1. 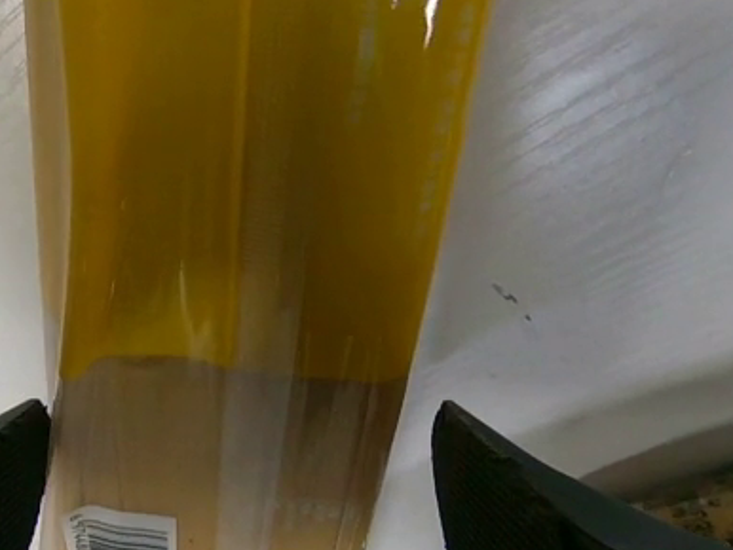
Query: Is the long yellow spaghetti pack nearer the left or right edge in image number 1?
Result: left
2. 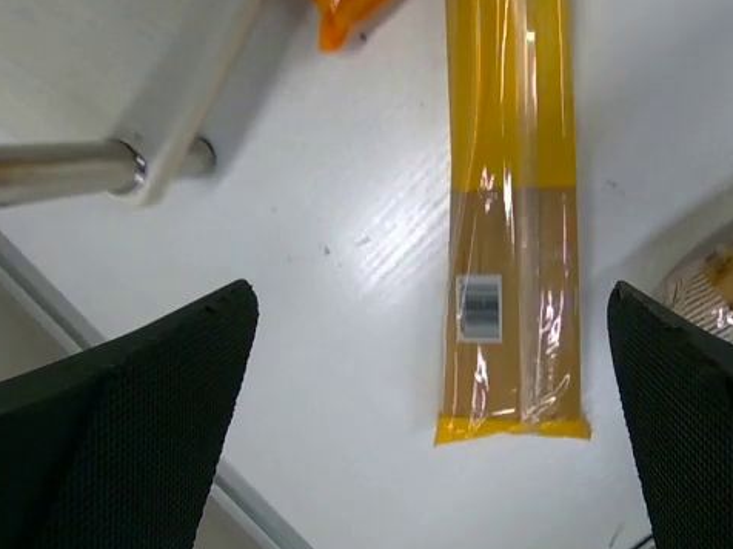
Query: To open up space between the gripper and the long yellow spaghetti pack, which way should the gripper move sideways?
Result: left
